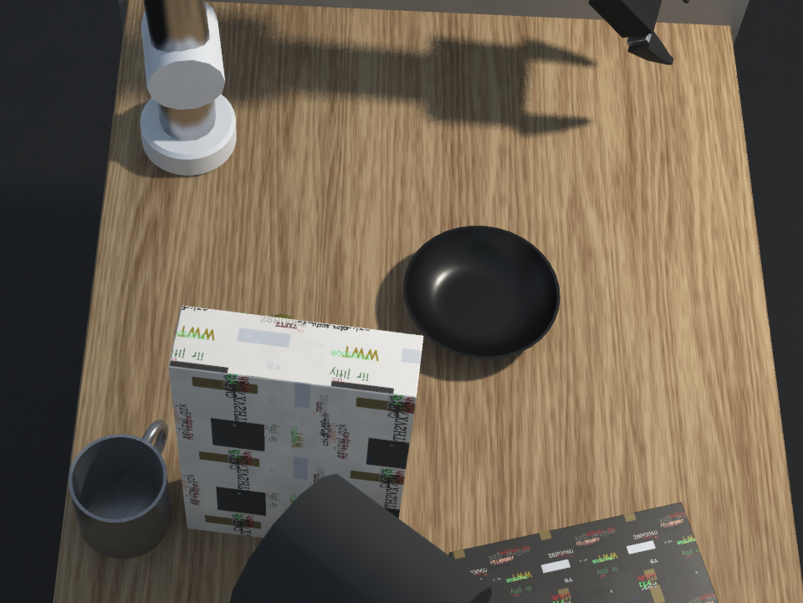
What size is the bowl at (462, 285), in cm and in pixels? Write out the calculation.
Actual size ~ 15.1 cm
Edge pixels: (408, 267), (555, 317)
Size in pixels = sqrt((555 - 408)**2 + (317 - 267)**2) = 155 px
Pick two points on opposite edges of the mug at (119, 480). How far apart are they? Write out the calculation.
Actual size ~ 11.1 cm
Edge pixels: (117, 434), (123, 559)
Size in pixels = sqrt((123 - 117)**2 + (559 - 434)**2) = 125 px
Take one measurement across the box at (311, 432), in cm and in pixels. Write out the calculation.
Actual size ~ 18.6 cm
Edge pixels: (174, 415), (408, 444)
Size in pixels = sqrt((408 - 174)**2 + (444 - 415)**2) = 236 px
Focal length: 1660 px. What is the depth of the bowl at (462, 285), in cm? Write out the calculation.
Distance from the camera = focal length * actual size / size in pixels = 1660 * 15.1 / 155 = 161.7 cm
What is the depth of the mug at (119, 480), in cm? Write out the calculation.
Distance from the camera = focal length * actual size / size in pixels = 1660 * 11.1 / 125 = 147.4 cm
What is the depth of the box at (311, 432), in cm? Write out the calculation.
Distance from the camera = focal length * actual size / size in pixels = 1660 * 18.6 / 236 = 130.8 cm
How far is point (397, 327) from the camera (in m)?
1.617
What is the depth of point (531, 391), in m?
1.588
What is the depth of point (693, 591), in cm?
146.7
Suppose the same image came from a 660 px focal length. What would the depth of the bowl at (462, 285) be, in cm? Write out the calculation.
Distance from the camera = focal length * actual size / size in pixels = 660 * 15.1 / 155 = 64.3 cm
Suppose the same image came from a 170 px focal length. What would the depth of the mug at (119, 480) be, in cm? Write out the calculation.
Distance from the camera = focal length * actual size / size in pixels = 170 * 11.1 / 125 = 15.1 cm
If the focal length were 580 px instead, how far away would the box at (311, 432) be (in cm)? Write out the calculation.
Distance from the camera = focal length * actual size / size in pixels = 580 * 18.6 / 236 = 45.7 cm
